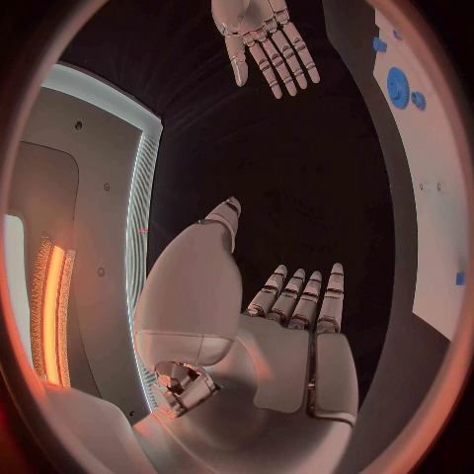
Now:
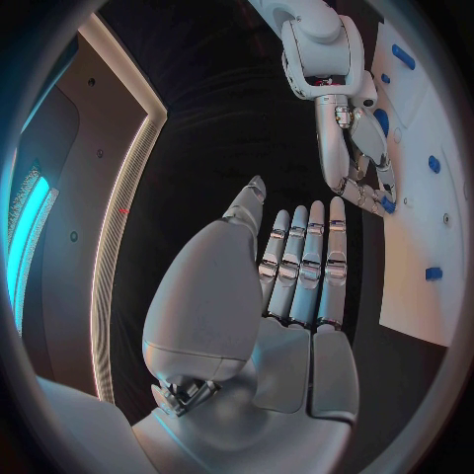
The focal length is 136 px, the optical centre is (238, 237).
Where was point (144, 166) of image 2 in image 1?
[152, 181]
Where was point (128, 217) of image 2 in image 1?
[148, 235]
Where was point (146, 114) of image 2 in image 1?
[141, 131]
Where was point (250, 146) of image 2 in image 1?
[253, 129]
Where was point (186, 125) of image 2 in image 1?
[183, 128]
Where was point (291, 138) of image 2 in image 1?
[295, 107]
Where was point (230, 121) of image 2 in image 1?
[227, 109]
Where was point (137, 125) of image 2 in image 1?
[135, 146]
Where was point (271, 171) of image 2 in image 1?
[280, 149]
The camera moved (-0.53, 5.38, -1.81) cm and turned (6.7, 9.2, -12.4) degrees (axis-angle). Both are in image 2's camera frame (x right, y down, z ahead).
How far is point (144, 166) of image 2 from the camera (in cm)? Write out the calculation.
Same point in image 1: (152, 181)
Lens distortion: too large to triangulate
Depth by eye ≈ 111.8 cm
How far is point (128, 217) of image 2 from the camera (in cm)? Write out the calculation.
Same point in image 1: (148, 235)
Lens distortion: too large to triangulate
Depth by eye ≈ 100.2 cm
